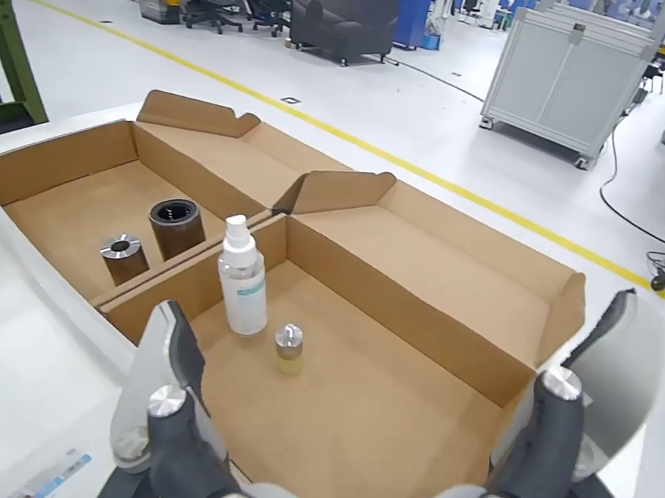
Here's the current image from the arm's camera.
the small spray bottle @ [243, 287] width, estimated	3.9cm
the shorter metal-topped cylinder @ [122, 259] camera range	35.8cm
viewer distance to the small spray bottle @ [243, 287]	32.2cm
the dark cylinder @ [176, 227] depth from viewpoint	37.7cm
